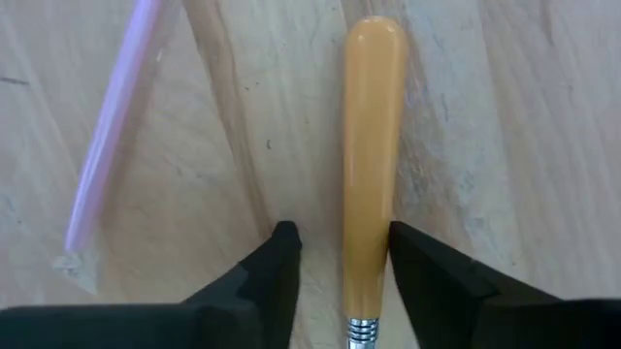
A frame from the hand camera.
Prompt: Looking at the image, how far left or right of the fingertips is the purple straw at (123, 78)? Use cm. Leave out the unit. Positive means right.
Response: -6.0

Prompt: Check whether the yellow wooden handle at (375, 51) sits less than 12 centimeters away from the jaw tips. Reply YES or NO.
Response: YES.

